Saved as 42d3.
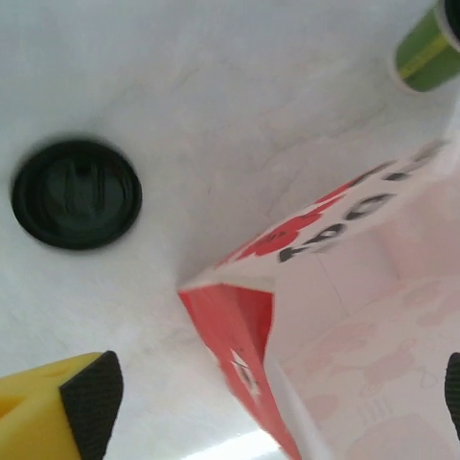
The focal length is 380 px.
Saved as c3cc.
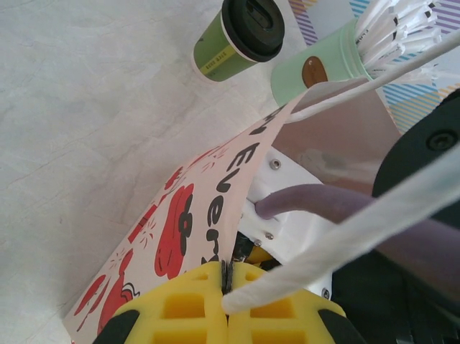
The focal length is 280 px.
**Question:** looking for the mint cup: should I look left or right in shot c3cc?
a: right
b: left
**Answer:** a

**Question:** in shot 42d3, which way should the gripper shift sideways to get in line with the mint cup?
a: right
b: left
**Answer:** a

